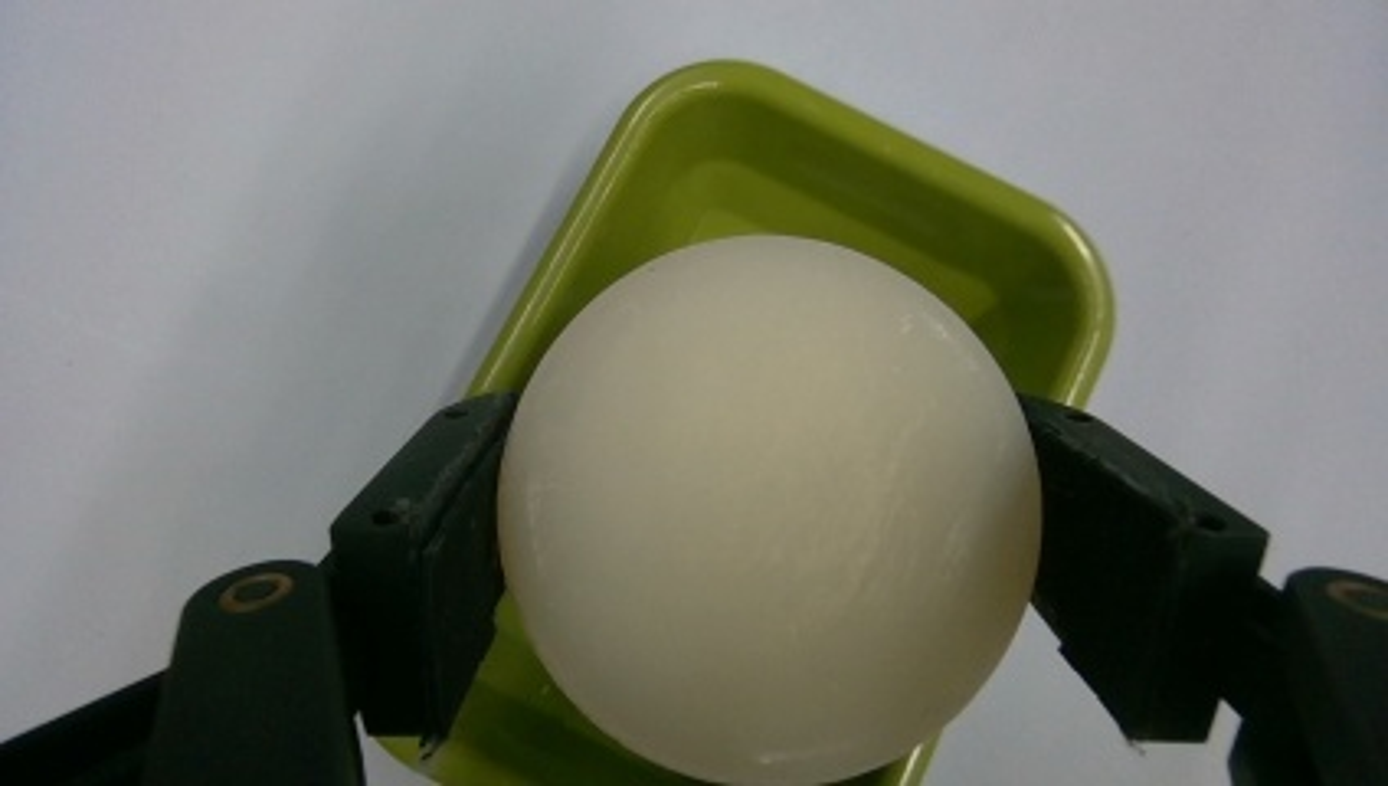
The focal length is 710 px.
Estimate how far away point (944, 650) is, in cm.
7.7
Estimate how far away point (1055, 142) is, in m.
0.166
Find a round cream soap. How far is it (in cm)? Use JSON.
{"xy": [767, 512], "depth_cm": 7.6}
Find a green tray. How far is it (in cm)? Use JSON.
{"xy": [738, 155], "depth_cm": 14.5}
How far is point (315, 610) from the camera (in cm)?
6.2
